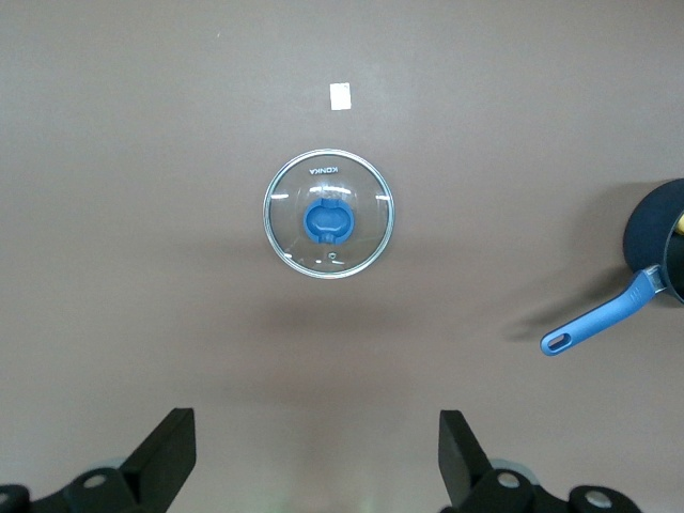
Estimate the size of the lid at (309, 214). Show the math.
True size: about 17.0 cm
Edges: (264, 214), (393, 214)
Apparent size = 393 - 264 = 129 px
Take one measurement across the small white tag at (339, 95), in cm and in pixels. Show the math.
True size: about 3.2 cm
Edges: (339, 83), (341, 110)
Apparent size = sqrt((341 - 339)^2 + (110 - 83)^2) = 27 px
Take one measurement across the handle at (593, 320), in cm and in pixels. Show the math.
True size: about 16.9 cm
Edges: (546, 354), (658, 276)
Apparent size = sqrt((658 - 546)^2 + (354 - 276)^2) = 136 px
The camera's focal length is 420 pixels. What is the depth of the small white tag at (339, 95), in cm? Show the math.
Distance = focal length * true size / apparent size = 420 * 3.2 / 27 = 49.8 cm
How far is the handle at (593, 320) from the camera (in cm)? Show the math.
Distance = focal length * true size / apparent size = 420 * 16.9 / 136 = 52.2 cm
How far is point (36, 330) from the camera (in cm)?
57.9
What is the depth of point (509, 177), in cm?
54.1
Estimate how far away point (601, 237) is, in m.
0.56
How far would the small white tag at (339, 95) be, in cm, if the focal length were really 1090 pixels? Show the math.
Distance = focal length * true size / apparent size = 1090 * 3.2 / 27 = 129.2 cm
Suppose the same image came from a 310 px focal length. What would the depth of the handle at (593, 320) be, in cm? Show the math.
Distance = focal length * true size / apparent size = 310 * 16.9 / 136 = 38.5 cm
